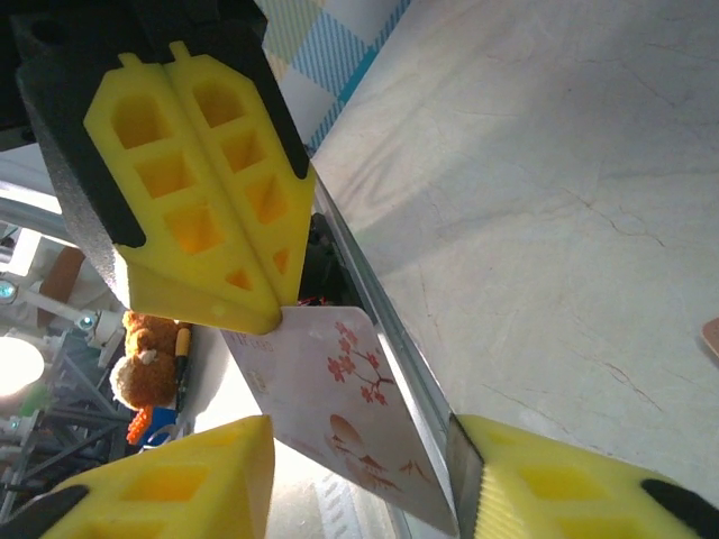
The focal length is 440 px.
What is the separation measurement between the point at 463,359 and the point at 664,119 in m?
0.18

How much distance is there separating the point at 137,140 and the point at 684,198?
0.815 ft

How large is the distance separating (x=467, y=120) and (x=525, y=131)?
0.07m

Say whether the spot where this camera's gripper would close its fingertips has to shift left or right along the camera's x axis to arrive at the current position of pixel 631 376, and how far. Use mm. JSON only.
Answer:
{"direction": "right", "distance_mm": 133}

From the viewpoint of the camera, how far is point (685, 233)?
0.21m

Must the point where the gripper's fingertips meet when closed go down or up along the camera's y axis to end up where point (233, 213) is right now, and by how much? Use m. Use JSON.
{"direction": "up", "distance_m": 0.048}

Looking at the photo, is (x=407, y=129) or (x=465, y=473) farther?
(x=407, y=129)

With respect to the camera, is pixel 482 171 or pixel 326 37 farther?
pixel 326 37

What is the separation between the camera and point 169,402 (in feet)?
2.34

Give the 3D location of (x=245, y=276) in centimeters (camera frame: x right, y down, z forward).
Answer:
(-2.5, 0.1, 10.2)

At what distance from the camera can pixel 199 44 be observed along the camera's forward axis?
10.2 cm

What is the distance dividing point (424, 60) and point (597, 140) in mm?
270

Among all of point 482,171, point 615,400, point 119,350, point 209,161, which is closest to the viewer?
point 209,161

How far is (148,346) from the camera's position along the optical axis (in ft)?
2.40

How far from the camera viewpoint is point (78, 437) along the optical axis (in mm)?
3239

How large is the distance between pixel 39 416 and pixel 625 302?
3.42m

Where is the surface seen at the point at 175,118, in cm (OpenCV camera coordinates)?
(-3.9, -3.3, 9.6)

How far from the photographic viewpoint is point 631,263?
0.23m

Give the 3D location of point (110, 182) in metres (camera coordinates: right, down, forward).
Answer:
(-0.049, -0.018, 0.088)

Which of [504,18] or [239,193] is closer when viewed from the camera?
[239,193]

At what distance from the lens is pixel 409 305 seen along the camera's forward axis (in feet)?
1.18

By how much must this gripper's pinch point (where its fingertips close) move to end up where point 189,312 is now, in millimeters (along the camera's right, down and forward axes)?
(-40, -25, 10)

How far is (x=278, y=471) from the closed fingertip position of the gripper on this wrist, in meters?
0.38

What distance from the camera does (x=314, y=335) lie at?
97 millimetres

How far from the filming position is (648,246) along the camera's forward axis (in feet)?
0.74

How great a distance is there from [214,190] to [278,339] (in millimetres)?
39

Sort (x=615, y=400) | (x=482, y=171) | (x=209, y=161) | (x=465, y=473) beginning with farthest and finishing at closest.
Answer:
1. (x=482, y=171)
2. (x=615, y=400)
3. (x=209, y=161)
4. (x=465, y=473)
